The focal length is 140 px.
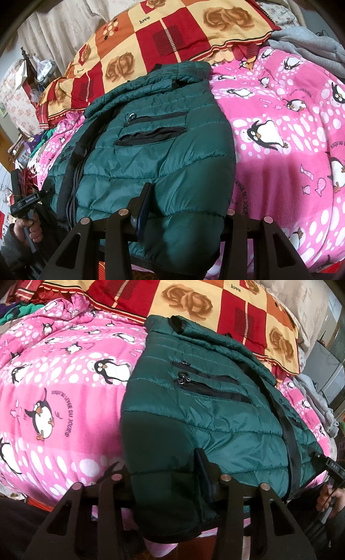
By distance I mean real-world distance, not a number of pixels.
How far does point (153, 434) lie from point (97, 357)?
14.2 cm

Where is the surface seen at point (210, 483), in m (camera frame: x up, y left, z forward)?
(-0.036, -0.022, 0.071)

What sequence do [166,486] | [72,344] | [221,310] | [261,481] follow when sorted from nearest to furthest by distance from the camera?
[166,486] < [261,481] < [72,344] < [221,310]

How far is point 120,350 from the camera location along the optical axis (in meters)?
0.190

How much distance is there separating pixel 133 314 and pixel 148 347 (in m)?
0.337

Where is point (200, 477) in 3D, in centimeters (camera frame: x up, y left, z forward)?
(-3.9, -2.0, 8.7)

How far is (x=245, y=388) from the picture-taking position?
0.612 feet

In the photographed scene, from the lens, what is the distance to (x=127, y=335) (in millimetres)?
248

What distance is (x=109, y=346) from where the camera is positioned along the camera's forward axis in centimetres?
18.4

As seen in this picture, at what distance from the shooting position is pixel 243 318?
42.8 centimetres

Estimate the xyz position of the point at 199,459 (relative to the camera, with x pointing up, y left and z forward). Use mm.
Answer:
(-28, -19, 93)

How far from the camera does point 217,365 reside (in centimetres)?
21.6

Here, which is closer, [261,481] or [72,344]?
[261,481]

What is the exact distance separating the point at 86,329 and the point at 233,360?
0.409 m

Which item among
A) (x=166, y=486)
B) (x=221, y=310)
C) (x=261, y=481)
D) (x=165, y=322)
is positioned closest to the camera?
(x=166, y=486)

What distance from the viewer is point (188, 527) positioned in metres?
0.068

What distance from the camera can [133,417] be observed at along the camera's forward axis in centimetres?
10.0

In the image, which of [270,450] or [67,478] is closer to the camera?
[67,478]

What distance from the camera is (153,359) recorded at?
158 mm

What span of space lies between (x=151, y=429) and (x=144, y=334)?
0.342 meters

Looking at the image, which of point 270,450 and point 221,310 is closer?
point 270,450

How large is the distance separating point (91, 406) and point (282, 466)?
0.737 ft

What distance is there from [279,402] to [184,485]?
29.3 cm
